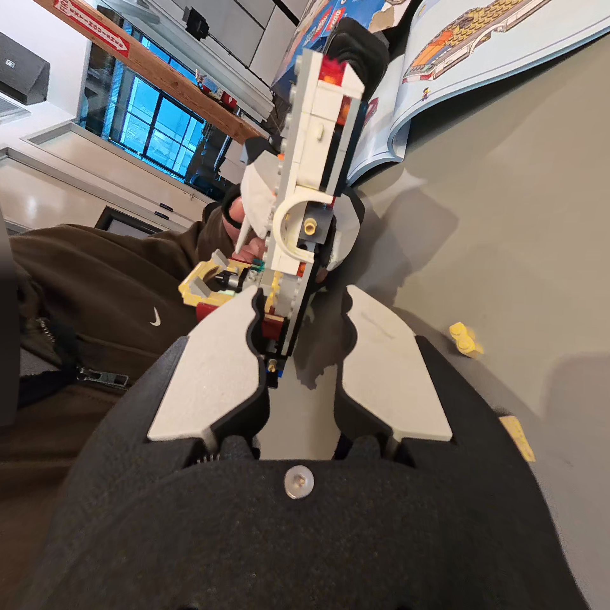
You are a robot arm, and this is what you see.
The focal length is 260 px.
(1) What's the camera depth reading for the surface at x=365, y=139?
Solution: 0.8 feet
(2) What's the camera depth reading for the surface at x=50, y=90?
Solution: 10.1 feet
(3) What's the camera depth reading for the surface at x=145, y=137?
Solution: 14.1 feet
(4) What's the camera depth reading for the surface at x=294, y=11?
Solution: 14.3 feet
